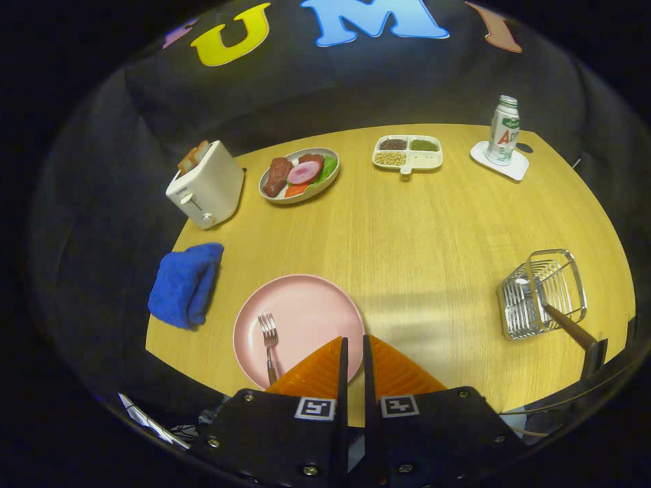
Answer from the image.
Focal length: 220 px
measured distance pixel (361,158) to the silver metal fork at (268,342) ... 20.2 in.
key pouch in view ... No.
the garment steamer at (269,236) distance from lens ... Not in frame.
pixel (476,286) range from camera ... 10.2 in.
